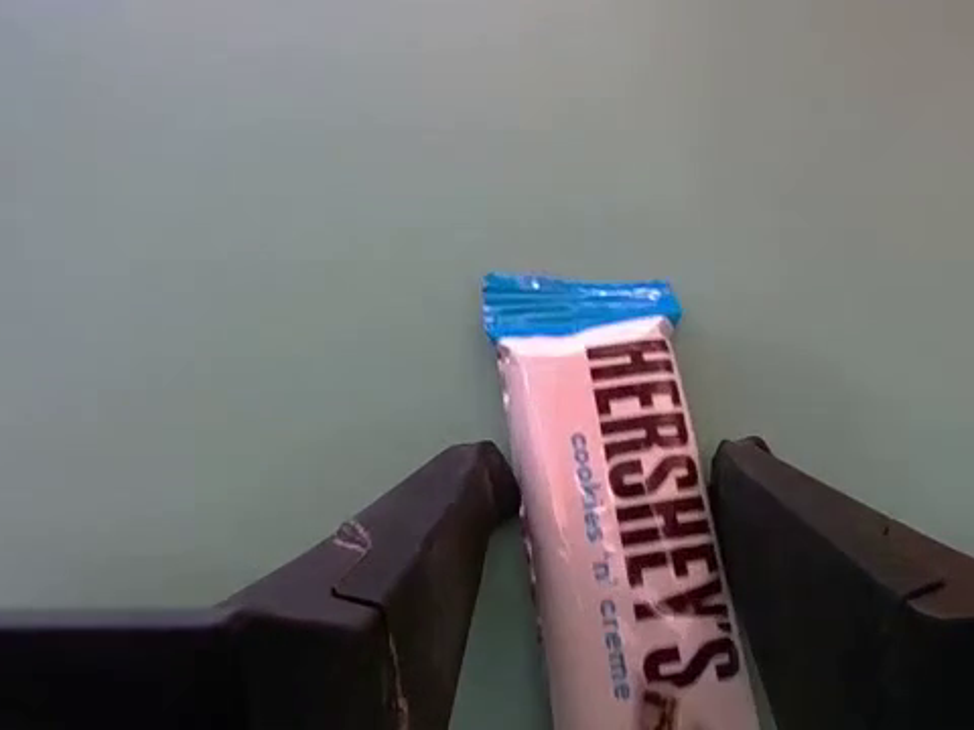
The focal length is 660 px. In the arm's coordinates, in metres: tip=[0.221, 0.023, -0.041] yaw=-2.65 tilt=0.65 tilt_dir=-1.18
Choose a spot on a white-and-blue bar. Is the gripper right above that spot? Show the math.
White-and-blue bar: pixel (601, 530)
Going straight down, the gripper lands at: (613, 477)
Gap right in the image ~ -0.003 m
Gap up in the image ~ -0.008 m
Image right, in the arm's axes = (cos(yaw), sin(yaw)) = (cos(-2.65), sin(-2.65)) = (-0.882, -0.472)
Image up, in the arm's axes = (-sin(yaw), cos(yaw)) = (0.472, -0.882)
Move = gap right * image right + gap up * image up = -0.003 * (-0.882, -0.472) + (-0.008) * (0.472, -0.882) = (-0.001, 0.008) m
New position = tip + move = (0.221, 0.023) + (-0.001, 0.008) = (0.220, 0.031) m
Length of the move = sqrt((-0.001)**2 + 0.008**2) = 0.008 m
Lined up (within 0.02 m)? 0.008 < 0.02, so yes
